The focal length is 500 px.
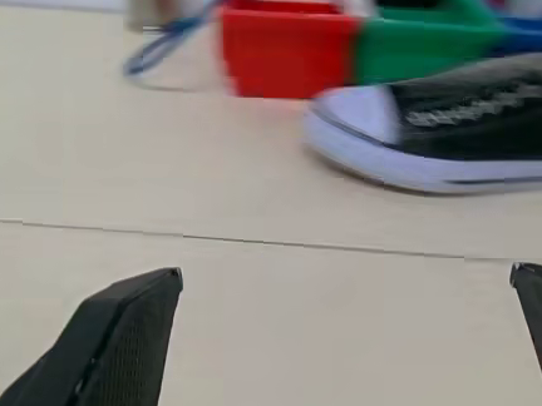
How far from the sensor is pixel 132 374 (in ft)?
0.240

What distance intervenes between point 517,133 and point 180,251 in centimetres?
24.5

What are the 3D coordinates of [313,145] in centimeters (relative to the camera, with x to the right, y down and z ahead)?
(3.1, -4.1, 35.8)

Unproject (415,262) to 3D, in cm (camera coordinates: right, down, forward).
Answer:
(8.5, 3.5, 28.2)

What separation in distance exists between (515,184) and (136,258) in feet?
0.861

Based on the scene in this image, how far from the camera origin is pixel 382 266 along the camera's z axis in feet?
0.911

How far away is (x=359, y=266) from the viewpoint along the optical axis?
0.909ft

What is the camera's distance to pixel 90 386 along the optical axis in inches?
2.41

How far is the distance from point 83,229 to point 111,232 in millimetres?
15

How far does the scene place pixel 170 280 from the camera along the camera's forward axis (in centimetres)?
9.5

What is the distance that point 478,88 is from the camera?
0.347 m

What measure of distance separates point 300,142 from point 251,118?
0.178ft

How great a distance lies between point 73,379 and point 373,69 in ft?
1.352

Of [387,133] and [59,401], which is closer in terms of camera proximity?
[59,401]

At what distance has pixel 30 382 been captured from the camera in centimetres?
6.2

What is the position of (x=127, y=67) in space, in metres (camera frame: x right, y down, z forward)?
(-0.137, -0.130, 0.489)

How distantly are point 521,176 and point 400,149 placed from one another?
0.302 ft

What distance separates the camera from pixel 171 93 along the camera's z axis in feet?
1.471

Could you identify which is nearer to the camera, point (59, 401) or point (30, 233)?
point (59, 401)

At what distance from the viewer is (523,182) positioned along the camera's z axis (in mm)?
344
